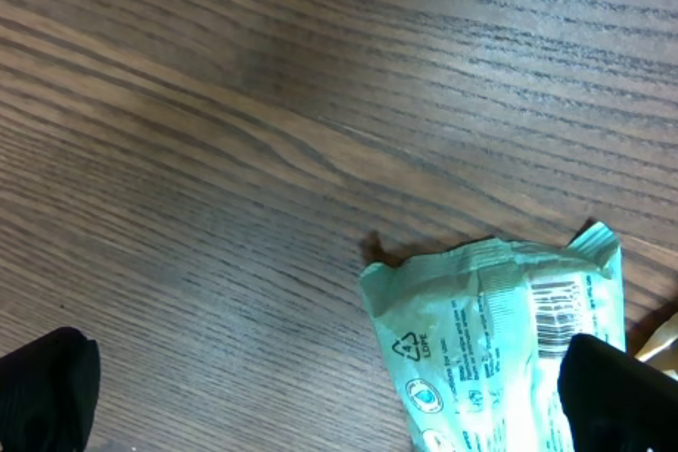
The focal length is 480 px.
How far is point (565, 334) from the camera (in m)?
0.14
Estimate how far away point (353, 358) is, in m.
0.18
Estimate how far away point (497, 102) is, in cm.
14.8
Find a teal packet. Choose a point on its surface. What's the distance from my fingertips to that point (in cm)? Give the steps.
Where the fingertips would meet: pixel (314, 357), depth ≈ 9.5 cm
Teal packet: pixel (481, 309), depth ≈ 14.6 cm
Ahead = object depth - fingertip depth = 14.6 - 9.5 = 5.1 cm
Right of the fingertips ≈ 5.0 cm
Down from the fingertips ≈ 0.4 cm
Total distance = sqrt(ahead^2 + right^2 + down^2) = sqrt(5.1^2 + 5.0^2 + 0.4^2) = 7.2 cm
